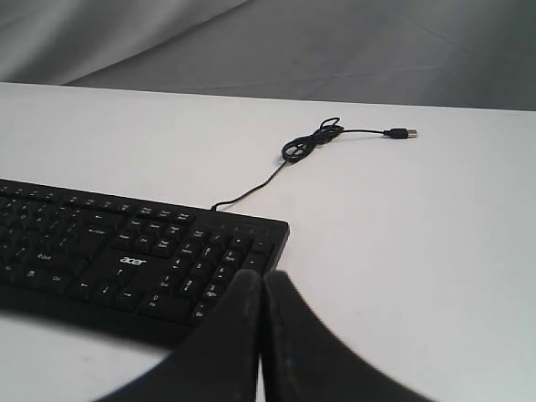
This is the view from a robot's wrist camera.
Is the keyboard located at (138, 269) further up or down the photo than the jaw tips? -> up
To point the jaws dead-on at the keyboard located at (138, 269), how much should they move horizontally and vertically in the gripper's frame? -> left: 95mm, down: 107mm
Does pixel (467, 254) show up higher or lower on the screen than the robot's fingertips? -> higher
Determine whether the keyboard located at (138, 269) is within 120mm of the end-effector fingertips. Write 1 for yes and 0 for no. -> 0
